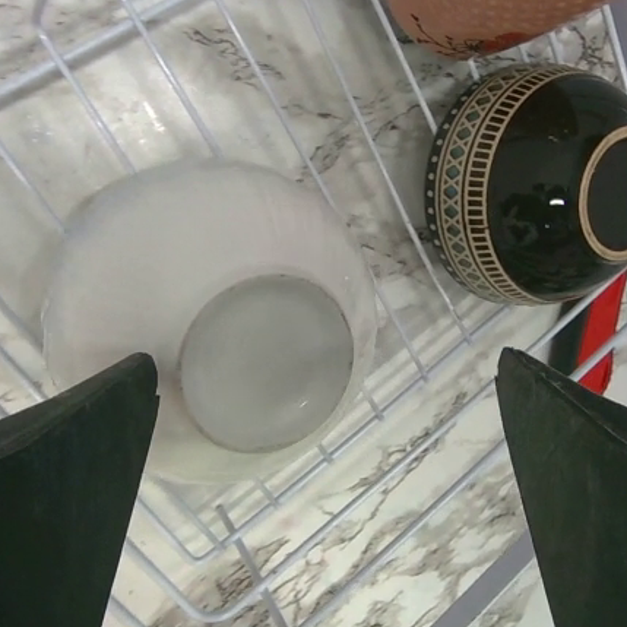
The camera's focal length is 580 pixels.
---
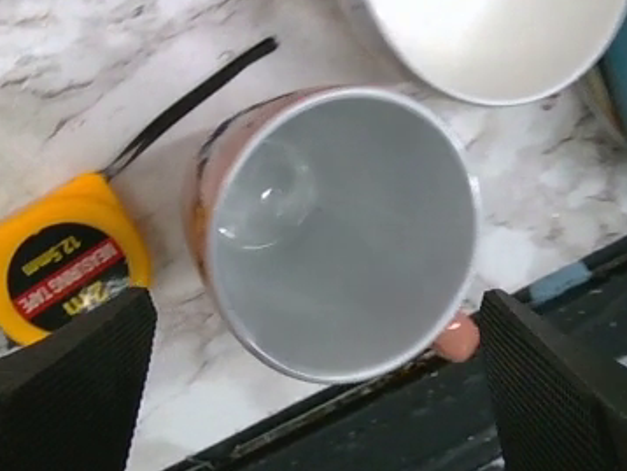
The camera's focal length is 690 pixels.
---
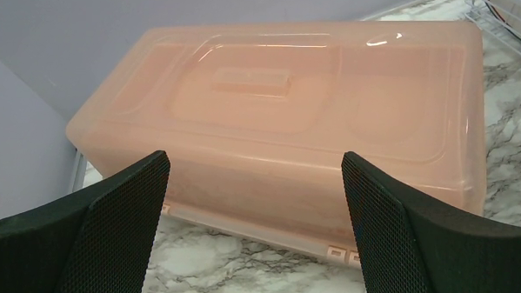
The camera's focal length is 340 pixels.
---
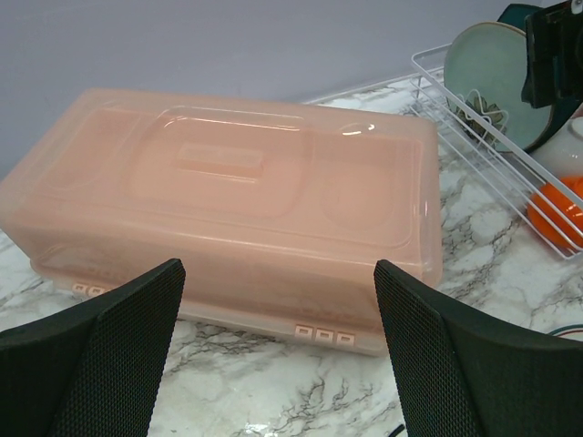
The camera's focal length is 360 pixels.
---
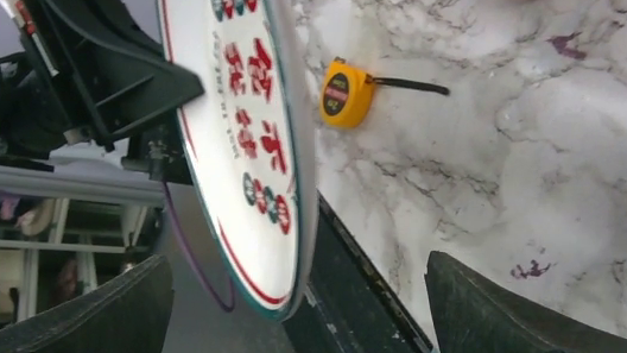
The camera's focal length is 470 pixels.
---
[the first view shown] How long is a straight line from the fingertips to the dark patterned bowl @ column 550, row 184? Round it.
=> 5 inches.
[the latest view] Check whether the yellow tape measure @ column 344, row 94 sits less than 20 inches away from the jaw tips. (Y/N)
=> Y.
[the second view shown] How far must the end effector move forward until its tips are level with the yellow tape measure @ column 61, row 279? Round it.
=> 2 inches.
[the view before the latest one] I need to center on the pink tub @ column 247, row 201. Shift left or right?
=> Left.
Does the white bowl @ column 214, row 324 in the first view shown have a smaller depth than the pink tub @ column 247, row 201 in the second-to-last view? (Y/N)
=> Y.
